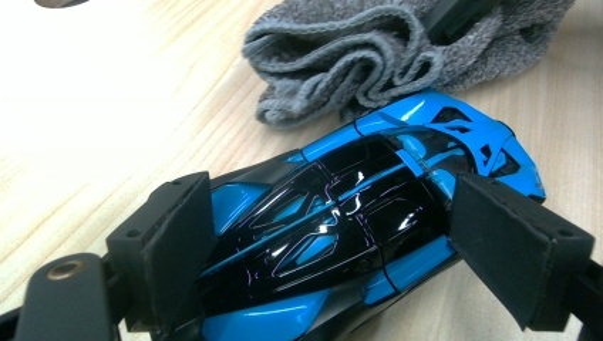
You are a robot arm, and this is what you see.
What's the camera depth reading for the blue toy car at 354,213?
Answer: 10.1 centimeters.
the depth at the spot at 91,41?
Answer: 19.7 centimeters.
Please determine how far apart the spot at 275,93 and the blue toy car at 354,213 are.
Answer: 7.2 centimeters.
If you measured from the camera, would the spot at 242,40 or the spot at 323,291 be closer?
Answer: The spot at 323,291.
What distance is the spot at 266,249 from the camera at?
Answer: 9.5 centimeters.
